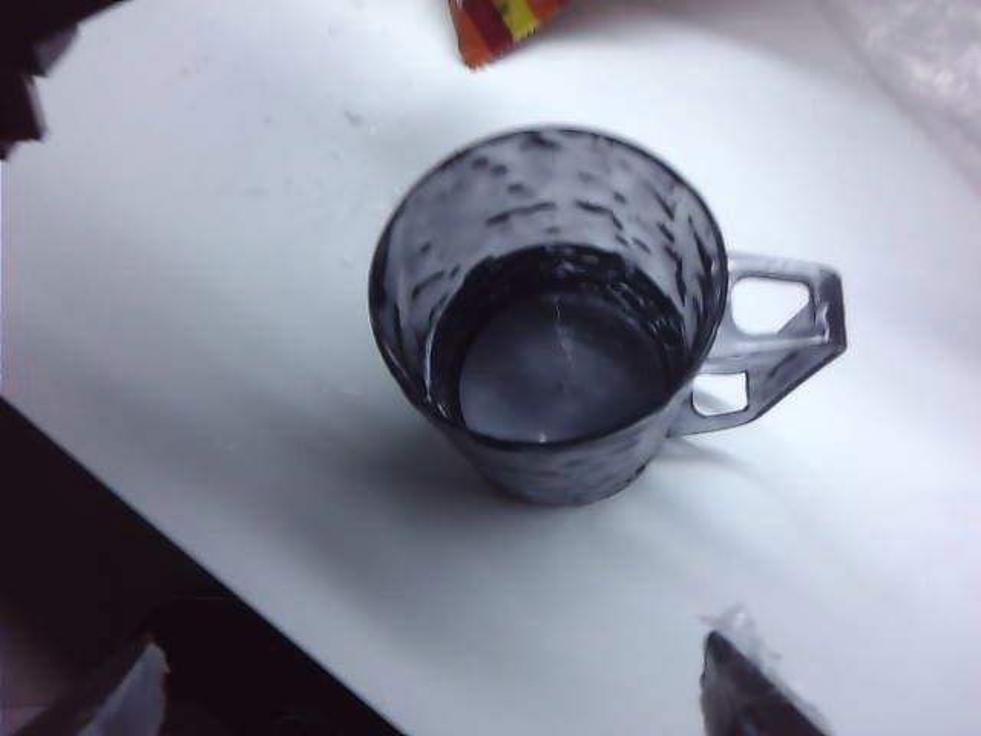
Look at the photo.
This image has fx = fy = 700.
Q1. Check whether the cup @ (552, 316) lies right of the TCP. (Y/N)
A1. Y.

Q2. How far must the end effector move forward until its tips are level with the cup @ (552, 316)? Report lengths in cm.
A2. 15.1 cm.

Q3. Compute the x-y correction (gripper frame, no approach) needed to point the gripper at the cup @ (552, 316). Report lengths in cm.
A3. Right 2.4 cm and down 2.9 cm.

